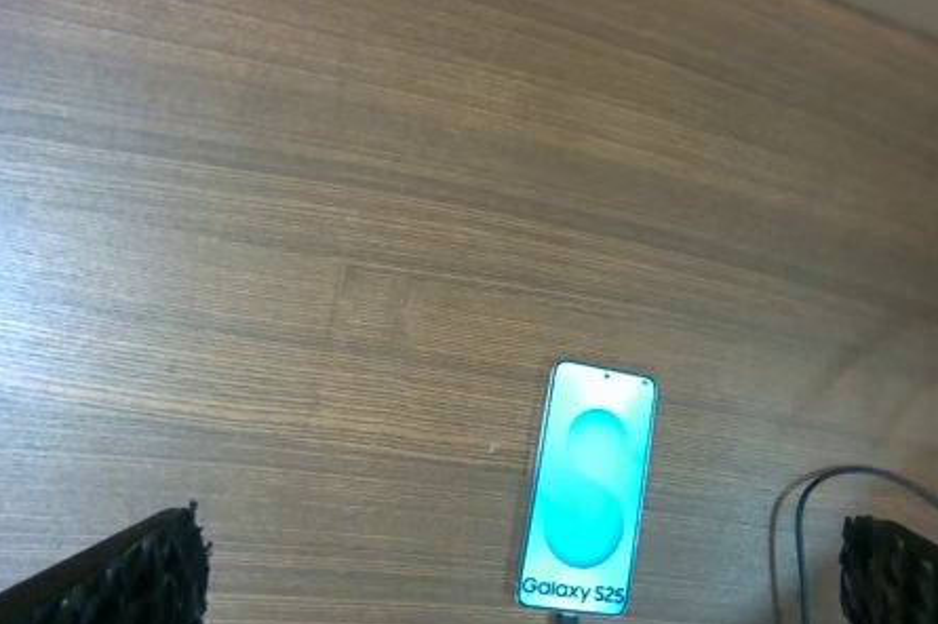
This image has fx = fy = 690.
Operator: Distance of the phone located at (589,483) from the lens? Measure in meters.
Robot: 0.415 m
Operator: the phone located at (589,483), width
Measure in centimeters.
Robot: 6.9 cm
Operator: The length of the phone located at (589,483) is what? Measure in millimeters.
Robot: 146 mm
